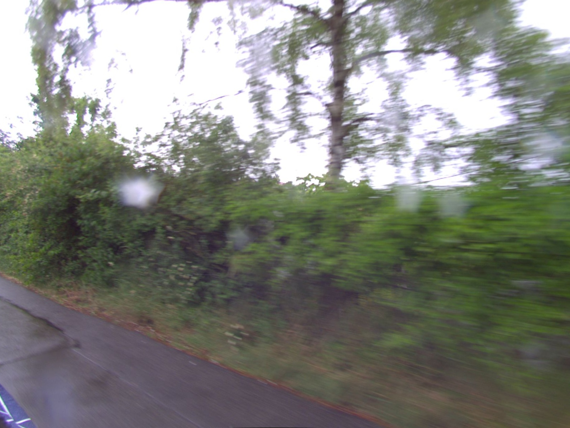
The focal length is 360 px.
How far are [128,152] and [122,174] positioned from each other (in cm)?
103

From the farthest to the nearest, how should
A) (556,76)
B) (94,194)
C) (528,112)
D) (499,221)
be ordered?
(94,194), (528,112), (556,76), (499,221)

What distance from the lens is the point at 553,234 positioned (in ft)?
7.44

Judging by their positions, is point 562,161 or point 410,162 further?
point 410,162

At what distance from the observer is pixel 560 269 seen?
239 centimetres

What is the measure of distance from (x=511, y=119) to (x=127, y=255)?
5.92 metres

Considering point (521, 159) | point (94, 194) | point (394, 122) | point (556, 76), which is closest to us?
point (556, 76)

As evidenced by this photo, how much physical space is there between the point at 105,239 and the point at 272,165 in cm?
394

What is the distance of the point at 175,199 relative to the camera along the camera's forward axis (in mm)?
5546

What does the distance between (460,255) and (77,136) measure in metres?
8.00

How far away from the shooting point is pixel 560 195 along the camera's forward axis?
2392 millimetres

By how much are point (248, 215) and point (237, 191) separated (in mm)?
415

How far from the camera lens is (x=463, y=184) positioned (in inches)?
115

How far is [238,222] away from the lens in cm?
442

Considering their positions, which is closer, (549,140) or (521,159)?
(549,140)

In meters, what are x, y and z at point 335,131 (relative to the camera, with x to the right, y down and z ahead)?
(0.62, -1.01, 4.48)

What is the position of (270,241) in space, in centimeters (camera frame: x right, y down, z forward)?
(-17, 30, 399)

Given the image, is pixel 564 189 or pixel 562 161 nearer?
pixel 564 189

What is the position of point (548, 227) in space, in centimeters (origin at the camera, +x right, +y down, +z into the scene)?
(163, 8, 224)

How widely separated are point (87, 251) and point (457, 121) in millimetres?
6369

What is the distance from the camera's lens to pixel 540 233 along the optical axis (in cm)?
232

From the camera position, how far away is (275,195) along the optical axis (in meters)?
3.88

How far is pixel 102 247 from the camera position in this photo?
681 cm
